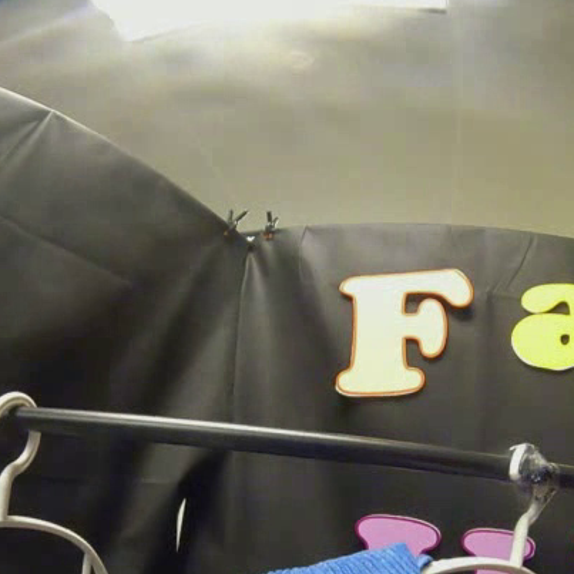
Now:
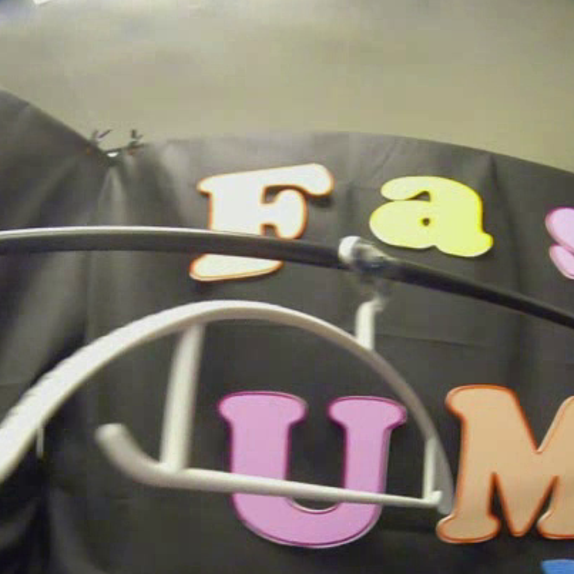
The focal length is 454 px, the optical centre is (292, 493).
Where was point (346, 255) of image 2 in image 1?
[514, 474]
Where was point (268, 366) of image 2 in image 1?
[405, 491]
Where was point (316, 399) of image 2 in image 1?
[451, 528]
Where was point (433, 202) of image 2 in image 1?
[571, 316]
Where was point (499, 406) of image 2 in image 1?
out of view
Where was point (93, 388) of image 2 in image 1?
[237, 489]
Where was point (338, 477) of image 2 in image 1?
out of view
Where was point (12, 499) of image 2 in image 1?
out of view
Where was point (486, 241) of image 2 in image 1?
out of view
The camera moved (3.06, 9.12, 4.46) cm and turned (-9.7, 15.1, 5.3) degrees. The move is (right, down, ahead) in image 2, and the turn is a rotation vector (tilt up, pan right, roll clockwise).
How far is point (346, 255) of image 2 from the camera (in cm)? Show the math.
Same point in image 1: (514, 474)
Lens distortion: too large to triangulate
Depth by eye ≈ 23.5 cm
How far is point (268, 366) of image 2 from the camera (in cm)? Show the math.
Same point in image 1: (405, 491)
Lens distortion: too large to triangulate
Depth by eye ≈ 73.9 cm
